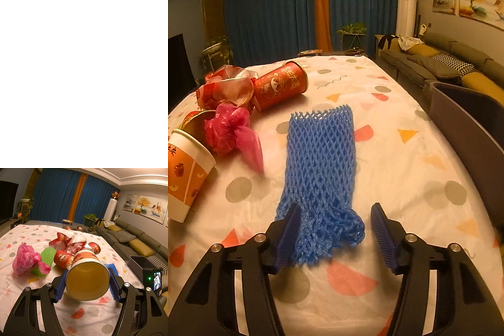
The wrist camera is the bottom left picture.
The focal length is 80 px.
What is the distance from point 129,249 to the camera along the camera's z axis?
1566 mm

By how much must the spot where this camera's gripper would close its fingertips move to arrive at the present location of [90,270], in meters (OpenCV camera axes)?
(0.004, -0.001, 0.002)

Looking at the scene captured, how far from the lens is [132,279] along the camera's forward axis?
0.317 metres

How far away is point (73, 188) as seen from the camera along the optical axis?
235.1cm

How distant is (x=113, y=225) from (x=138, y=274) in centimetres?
254.7

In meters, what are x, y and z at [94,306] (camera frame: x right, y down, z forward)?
(0.026, 0.149, 0.177)

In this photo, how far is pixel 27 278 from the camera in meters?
0.183

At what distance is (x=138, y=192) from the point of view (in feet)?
5.756

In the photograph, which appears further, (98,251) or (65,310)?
(98,251)

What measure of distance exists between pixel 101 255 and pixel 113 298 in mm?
255

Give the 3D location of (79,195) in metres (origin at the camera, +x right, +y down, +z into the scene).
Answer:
(-0.222, -2.263, 2.569)

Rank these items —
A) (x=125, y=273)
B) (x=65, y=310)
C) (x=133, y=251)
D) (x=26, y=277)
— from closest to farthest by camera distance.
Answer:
(x=65, y=310) < (x=26, y=277) < (x=125, y=273) < (x=133, y=251)

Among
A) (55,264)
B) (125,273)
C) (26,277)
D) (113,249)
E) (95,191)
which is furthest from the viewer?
(95,191)

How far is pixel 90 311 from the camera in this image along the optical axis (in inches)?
6.39

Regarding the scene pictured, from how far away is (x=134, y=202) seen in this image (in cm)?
199.8

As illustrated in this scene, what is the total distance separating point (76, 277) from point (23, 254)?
157 mm

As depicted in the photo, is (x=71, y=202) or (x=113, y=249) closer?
(x=113, y=249)

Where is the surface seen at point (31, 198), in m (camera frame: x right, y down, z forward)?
(-1.527, -1.483, 1.449)

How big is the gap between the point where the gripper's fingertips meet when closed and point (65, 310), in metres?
0.124

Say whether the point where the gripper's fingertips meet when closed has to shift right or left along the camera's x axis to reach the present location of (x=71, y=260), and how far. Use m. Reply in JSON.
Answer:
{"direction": "left", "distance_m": 0.043}

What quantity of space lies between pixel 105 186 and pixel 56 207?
231.3 centimetres

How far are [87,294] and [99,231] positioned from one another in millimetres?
2419

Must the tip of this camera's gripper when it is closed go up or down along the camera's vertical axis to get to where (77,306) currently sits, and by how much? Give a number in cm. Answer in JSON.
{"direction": "down", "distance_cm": 10.8}

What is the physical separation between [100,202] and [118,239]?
216.0 centimetres

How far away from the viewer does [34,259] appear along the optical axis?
0.183m

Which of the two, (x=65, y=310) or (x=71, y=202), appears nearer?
(x=65, y=310)

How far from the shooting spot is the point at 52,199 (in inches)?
94.62
